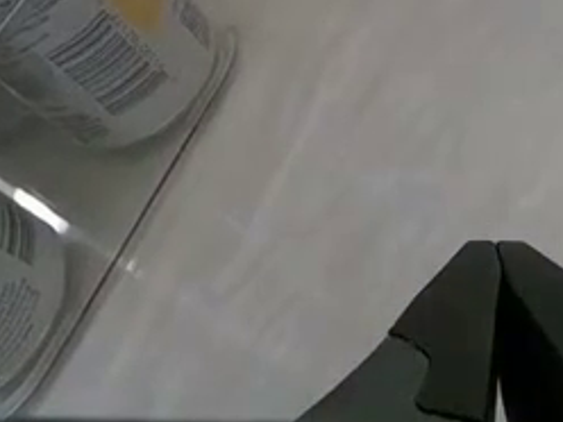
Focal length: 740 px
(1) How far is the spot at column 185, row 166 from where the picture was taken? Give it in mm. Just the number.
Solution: 230
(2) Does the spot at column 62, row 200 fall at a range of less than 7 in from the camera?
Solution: no
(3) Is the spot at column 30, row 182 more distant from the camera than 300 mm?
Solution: no
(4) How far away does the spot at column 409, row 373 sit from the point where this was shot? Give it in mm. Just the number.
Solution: 67
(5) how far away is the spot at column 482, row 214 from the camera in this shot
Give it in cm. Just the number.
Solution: 17.6
